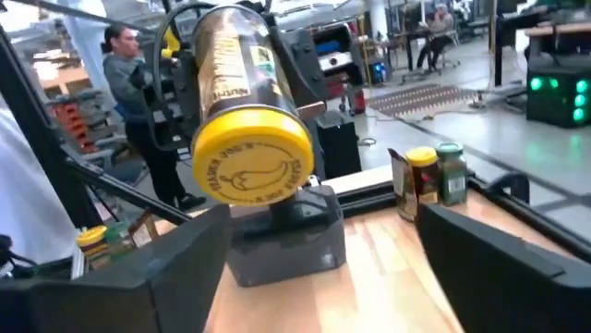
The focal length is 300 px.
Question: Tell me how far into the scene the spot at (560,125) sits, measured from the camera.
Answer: 8.9 ft.

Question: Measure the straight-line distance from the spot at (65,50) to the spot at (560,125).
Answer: 18.0 ft.

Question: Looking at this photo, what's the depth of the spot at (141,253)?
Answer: 0.2 ft.

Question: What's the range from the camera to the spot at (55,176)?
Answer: 1.7 ft.

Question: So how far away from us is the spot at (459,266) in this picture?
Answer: 0.3 ft.

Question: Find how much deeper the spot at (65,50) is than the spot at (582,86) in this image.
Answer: 3.8 ft.

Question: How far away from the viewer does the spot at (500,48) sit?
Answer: 11.6 ft.

